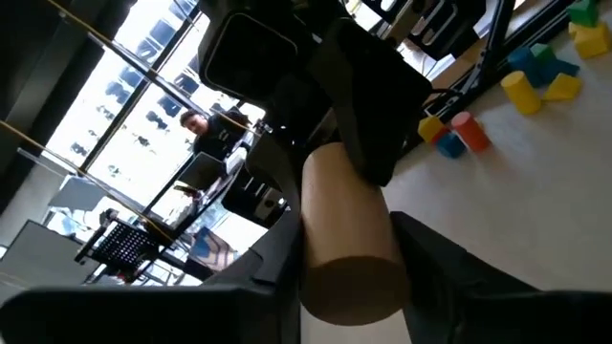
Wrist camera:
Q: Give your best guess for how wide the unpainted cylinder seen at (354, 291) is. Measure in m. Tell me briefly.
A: It measures about 0.024 m.
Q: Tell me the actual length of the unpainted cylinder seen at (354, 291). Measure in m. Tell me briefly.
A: It's 0.047 m long.
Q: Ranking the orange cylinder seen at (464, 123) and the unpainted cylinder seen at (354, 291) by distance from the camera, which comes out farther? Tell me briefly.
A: The orange cylinder, by depth.
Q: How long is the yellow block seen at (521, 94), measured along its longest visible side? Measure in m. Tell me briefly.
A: Around 0.068 m, longest side.
